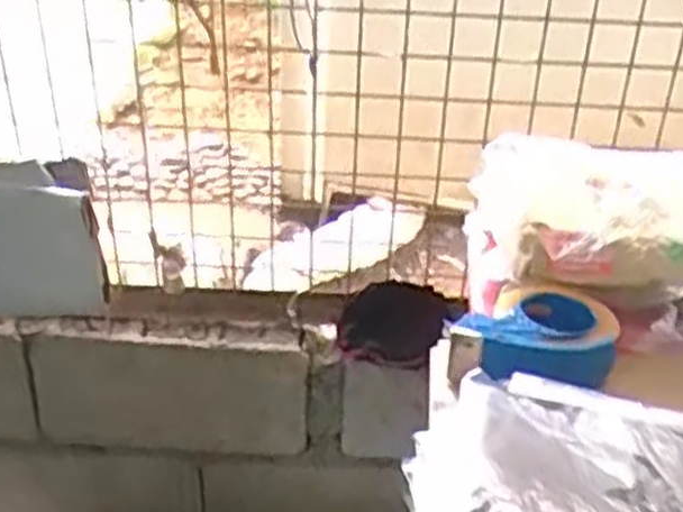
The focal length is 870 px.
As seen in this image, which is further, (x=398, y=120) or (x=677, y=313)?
(x=398, y=120)

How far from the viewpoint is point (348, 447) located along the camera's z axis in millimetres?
1319

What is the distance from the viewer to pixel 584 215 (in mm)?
982

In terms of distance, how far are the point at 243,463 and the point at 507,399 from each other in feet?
2.225

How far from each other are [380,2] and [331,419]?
604mm

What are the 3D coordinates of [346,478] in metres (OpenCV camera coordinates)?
(0.008, 0.344, 1.347)

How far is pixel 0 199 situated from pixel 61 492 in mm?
523

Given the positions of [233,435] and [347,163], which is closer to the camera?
[347,163]

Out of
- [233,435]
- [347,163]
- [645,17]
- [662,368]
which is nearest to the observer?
[662,368]

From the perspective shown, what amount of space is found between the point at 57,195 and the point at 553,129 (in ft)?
2.038

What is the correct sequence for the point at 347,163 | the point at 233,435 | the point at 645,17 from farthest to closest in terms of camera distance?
the point at 233,435 → the point at 347,163 → the point at 645,17

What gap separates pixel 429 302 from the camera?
1.208 m

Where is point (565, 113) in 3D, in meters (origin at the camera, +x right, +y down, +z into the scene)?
(0.279, -0.177, 1.083)

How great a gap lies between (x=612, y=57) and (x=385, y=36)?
0.274 m

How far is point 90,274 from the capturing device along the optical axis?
1.170 m

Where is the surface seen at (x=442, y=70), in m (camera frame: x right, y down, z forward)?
(0.123, -0.227, 1.066)

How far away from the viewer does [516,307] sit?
889mm

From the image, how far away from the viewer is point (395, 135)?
1.129 meters

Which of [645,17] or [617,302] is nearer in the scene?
[617,302]

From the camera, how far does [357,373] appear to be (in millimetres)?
1236

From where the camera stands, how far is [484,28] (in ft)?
3.367

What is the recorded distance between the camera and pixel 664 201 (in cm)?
100.0

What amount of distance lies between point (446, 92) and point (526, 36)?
116mm
